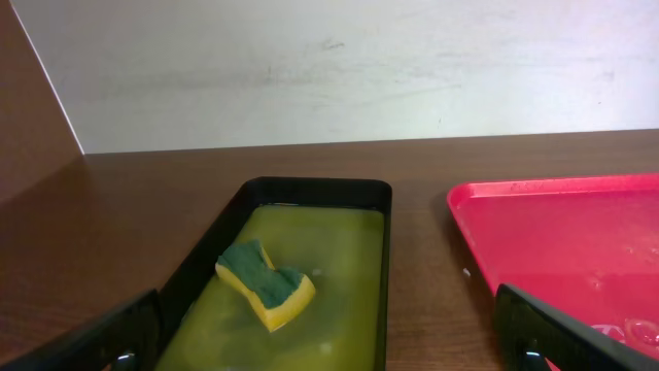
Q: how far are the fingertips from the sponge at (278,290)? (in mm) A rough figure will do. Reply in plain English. The sponge at (278,290) sits 200 mm from the gripper's fingertips.
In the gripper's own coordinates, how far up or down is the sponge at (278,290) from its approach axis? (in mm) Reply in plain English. For the arm to point straight at the sponge at (278,290), its up/down shift in the gripper's frame is 132 mm down.
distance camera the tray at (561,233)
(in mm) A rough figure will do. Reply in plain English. Looking through the camera, the tray at (561,233) is about 364 mm away.
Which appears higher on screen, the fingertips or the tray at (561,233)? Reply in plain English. The tray at (561,233) is higher in the picture.
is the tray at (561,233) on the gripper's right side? Yes.
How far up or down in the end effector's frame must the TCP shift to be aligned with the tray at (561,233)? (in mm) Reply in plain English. For the arm to point straight at the tray at (561,233), its up/down shift in the gripper frame is 135 mm down.
